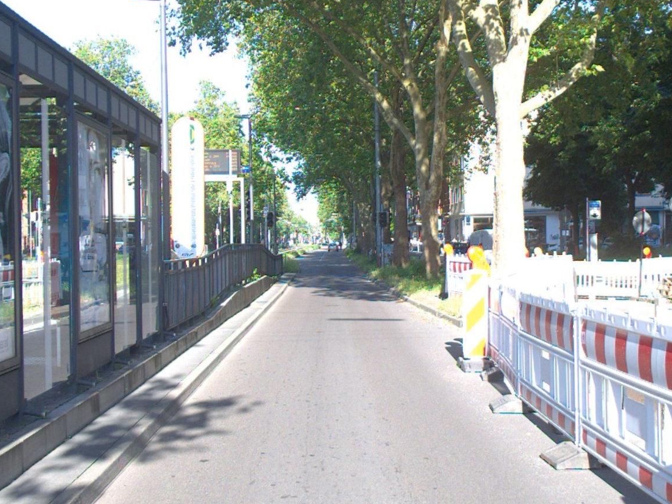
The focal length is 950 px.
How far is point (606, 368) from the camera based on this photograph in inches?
247

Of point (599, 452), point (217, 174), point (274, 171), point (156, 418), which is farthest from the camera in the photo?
point (274, 171)

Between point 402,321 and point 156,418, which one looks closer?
point 156,418

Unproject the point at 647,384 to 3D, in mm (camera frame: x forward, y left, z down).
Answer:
(5573, -1833, 742)

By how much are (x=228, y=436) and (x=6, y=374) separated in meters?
2.23

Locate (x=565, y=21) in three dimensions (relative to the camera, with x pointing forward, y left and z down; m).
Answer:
(18.45, -4.50, -4.29)

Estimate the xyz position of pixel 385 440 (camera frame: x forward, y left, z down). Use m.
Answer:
(7.53, -0.39, 1.43)

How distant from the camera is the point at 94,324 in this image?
8.39 meters

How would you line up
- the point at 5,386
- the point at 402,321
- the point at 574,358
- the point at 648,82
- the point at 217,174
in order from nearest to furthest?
the point at 5,386 < the point at 574,358 < the point at 402,321 < the point at 217,174 < the point at 648,82

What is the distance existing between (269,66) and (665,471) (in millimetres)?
44052

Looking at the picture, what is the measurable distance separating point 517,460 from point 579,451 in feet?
1.49

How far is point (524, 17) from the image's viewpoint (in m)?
17.0

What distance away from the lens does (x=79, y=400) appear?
7540mm

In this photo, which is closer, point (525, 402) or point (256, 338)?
point (525, 402)

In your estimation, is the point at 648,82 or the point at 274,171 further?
the point at 274,171

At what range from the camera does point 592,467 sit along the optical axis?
6496 millimetres

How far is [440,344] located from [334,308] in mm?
8547

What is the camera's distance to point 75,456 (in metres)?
6.38

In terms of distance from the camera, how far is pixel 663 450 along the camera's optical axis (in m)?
5.45

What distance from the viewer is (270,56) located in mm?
45027

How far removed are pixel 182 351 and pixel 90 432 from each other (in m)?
5.08

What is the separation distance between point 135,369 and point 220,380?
167 cm

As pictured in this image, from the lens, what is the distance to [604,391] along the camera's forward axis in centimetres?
639
